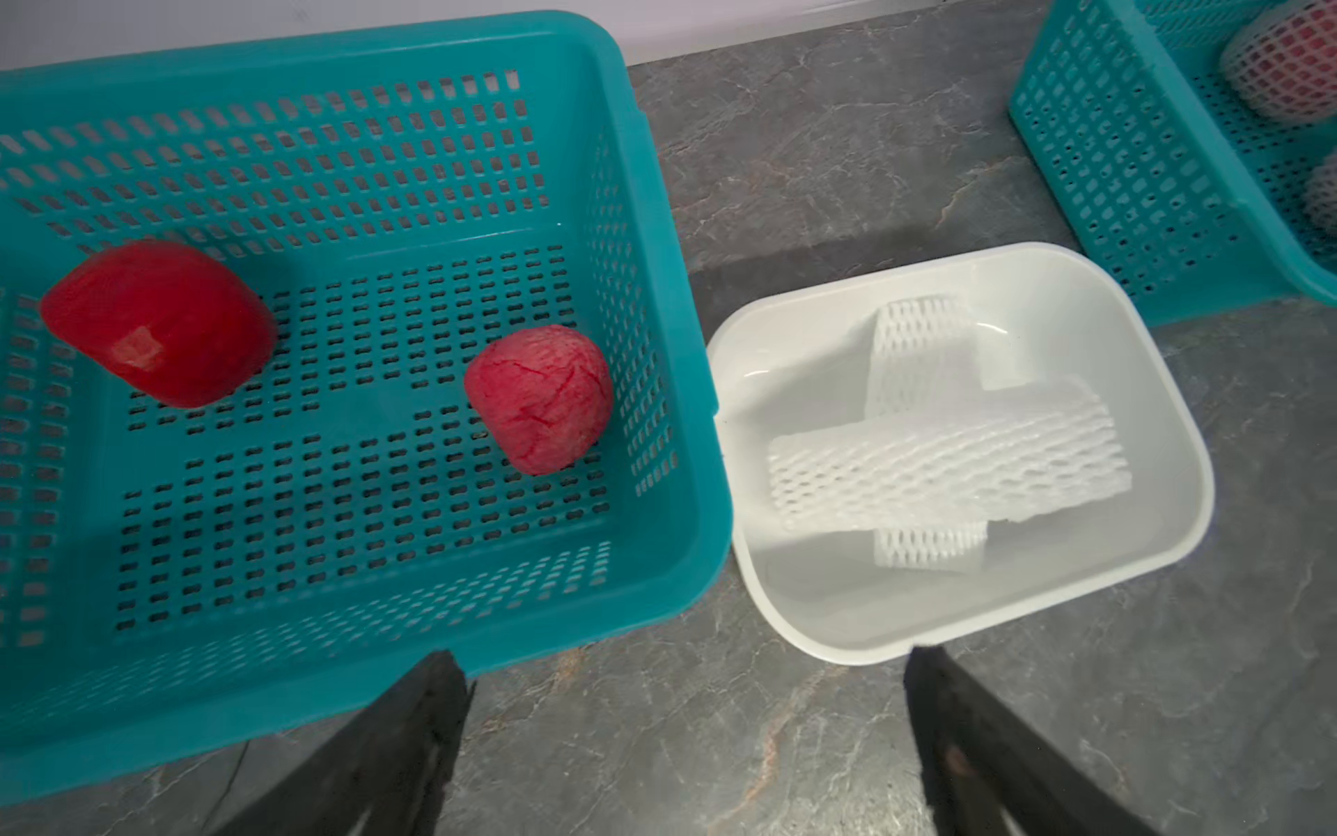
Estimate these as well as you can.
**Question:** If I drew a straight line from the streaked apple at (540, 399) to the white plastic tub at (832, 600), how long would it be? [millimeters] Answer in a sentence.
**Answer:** Going straight from the streaked apple at (540, 399) to the white plastic tub at (832, 600) covers 189 mm.

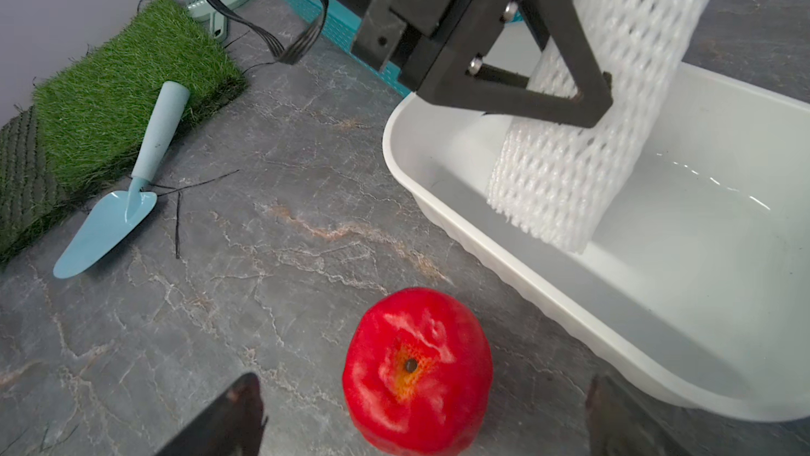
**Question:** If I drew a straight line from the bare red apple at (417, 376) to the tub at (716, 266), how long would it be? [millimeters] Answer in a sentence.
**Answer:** Going straight from the bare red apple at (417, 376) to the tub at (716, 266) covers 185 mm.

